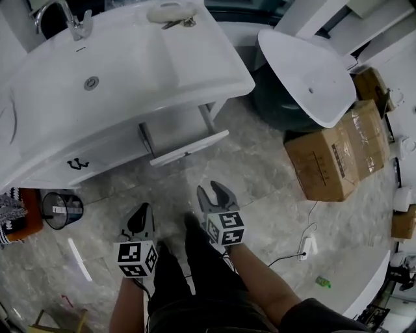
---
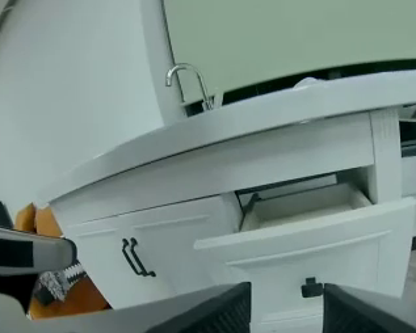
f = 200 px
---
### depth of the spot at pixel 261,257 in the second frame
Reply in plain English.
The camera is 22.9 cm from the spot at pixel 261,257 in the second frame.

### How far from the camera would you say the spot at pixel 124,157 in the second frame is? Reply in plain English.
Depth: 40.6 cm.

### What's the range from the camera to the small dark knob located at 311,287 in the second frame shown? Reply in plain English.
Its depth is about 21.5 cm.

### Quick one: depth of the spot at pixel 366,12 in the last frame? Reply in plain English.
That's 61.8 cm.

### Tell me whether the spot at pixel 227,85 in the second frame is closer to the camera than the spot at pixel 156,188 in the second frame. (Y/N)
N

